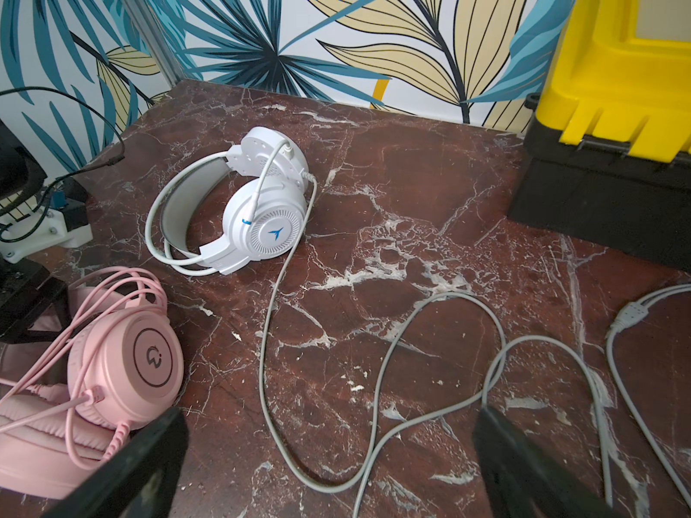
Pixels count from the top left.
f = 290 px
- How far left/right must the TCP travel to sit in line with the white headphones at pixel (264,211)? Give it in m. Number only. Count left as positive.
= +0.062
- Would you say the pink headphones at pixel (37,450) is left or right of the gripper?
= left
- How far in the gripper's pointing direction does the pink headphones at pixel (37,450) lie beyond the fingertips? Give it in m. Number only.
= 0.068
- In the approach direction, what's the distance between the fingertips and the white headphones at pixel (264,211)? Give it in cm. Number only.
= 22.7
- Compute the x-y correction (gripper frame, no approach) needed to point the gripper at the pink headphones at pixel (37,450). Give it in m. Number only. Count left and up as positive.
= (+0.207, -0.125)
